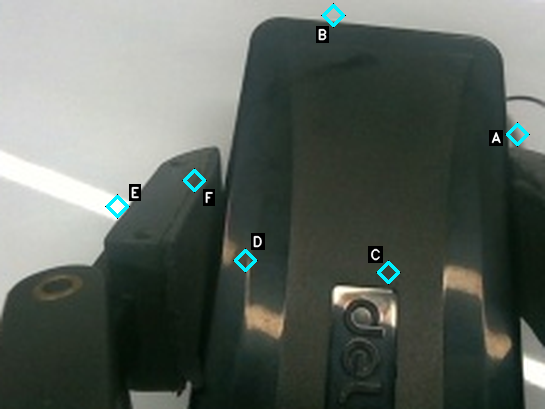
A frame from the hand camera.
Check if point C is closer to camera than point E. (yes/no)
yes
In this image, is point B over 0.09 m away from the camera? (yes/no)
yes
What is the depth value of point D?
0.080 m
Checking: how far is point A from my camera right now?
0.128 m
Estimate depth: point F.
0.085 m
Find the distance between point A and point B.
0.059 m
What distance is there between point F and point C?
0.033 m
